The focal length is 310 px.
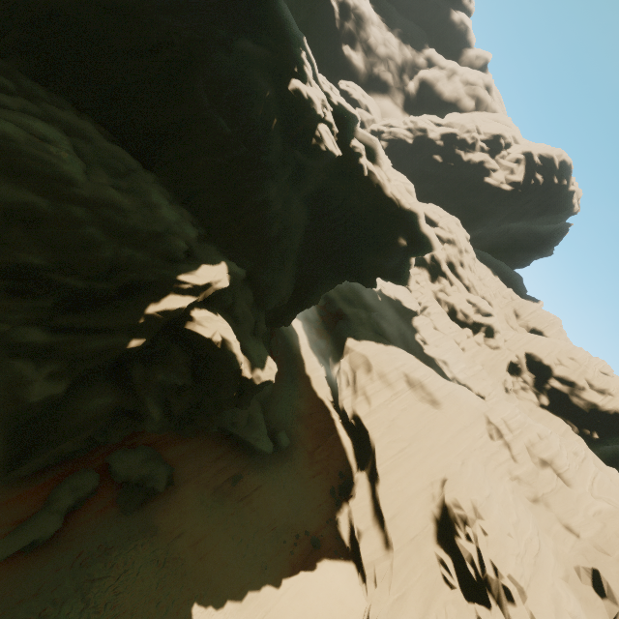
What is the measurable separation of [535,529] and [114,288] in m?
29.7

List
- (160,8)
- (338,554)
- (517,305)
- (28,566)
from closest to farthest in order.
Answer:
(28,566) → (160,8) → (338,554) → (517,305)

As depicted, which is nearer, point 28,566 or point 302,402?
point 28,566

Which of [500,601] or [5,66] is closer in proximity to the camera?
[5,66]

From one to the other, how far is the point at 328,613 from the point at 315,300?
19789 millimetres

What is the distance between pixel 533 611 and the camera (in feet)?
56.2

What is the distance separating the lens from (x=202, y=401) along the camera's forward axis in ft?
46.9

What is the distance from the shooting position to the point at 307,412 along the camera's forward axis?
99.3 ft

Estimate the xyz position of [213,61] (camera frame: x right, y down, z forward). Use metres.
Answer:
(-4.20, -10.82, 13.50)

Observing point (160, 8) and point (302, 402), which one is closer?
point (160, 8)

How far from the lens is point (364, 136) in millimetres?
21016

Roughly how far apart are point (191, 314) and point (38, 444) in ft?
19.8

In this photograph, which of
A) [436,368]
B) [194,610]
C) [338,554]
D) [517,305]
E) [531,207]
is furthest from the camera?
[531,207]

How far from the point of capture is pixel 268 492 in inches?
864

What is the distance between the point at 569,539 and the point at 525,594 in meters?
7.31

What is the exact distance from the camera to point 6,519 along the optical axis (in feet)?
38.1

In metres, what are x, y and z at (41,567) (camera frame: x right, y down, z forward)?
(-10.79, 10.36, 12.44)

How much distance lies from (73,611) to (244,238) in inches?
707

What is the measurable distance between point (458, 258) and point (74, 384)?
49.1 metres

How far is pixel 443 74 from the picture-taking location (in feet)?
242

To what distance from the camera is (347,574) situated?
20.7 metres

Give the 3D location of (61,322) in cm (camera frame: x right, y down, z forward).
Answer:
(-783, 41, 977)

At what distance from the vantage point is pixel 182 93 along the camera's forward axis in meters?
14.5
